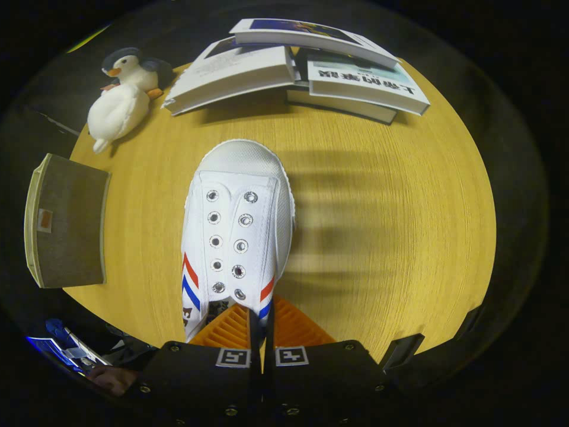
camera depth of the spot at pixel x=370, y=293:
19.8 centimetres
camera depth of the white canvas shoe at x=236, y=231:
11.4 centimetres
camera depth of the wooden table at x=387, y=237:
20.7 centimetres
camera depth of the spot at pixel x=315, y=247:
21.4 centimetres
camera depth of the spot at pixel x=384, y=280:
19.9 centimetres
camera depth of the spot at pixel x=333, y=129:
23.2 centimetres
